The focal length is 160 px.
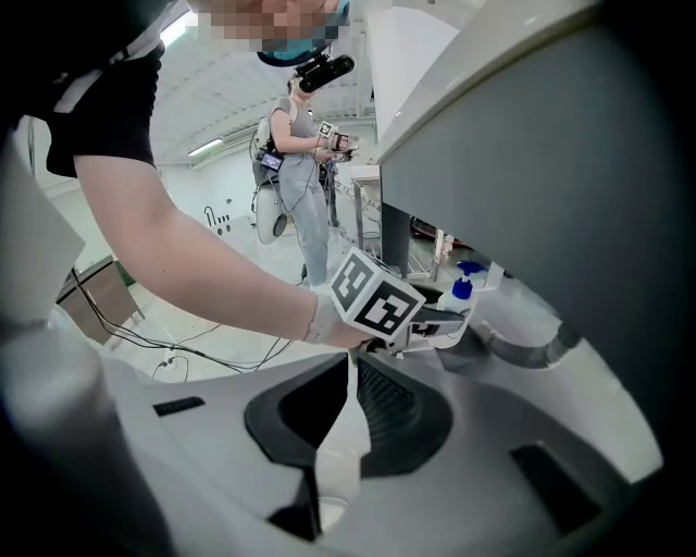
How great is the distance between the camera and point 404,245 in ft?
1.22

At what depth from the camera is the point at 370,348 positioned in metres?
0.22

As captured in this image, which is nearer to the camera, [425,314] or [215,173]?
[425,314]

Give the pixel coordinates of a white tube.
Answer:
(340,448)

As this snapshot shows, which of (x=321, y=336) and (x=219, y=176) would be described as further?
(x=219, y=176)

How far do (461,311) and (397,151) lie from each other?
9.56 inches

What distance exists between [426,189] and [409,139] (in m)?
0.06

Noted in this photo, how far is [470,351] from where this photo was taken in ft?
0.91

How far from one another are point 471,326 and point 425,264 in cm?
69.2

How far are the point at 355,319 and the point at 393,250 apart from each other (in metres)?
0.26

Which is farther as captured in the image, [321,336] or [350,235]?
[350,235]

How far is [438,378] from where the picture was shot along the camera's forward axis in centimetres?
6.8

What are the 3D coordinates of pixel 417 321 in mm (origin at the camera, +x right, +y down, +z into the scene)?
(75, 56, 180)

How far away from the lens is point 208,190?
157.73 inches

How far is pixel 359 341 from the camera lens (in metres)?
0.22

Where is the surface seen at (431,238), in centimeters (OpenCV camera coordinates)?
(60.1, -26.7, 117.5)

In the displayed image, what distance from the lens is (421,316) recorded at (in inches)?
7.35

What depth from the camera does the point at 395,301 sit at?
156 mm
